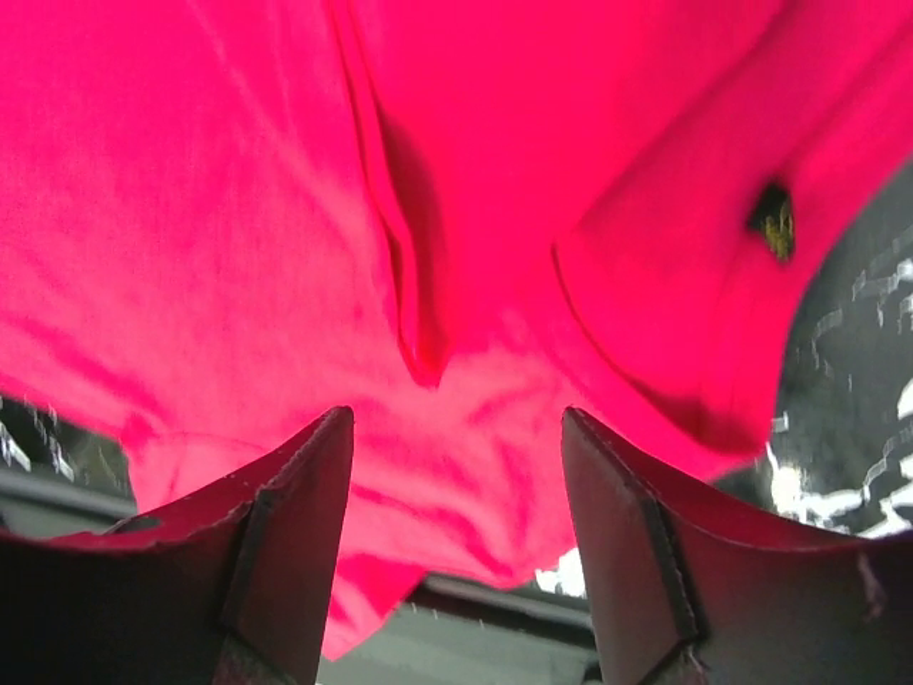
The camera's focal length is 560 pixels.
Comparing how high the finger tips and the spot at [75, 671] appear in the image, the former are higher.
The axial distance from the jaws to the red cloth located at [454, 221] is 2.9 inches.
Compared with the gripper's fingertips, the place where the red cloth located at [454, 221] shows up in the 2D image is higher.
